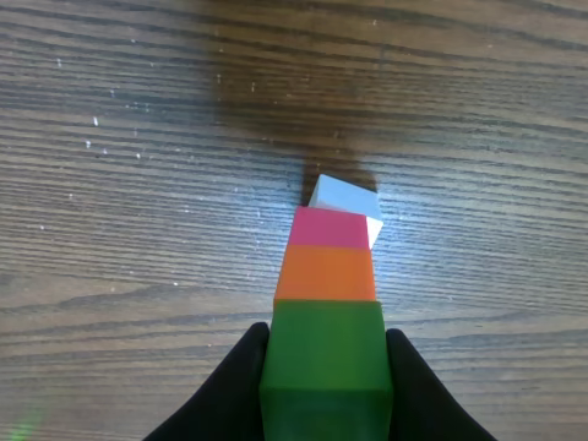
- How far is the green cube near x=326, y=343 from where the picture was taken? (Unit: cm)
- 8.5 centimeters
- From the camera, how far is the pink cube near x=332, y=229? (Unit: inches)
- 5.1 inches
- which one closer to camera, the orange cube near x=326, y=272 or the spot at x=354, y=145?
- the orange cube near x=326, y=272
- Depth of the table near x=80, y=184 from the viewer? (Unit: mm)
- 180 millimeters
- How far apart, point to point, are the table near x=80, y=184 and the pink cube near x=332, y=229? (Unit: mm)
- 118 millimeters
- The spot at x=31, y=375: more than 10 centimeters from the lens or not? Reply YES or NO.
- YES
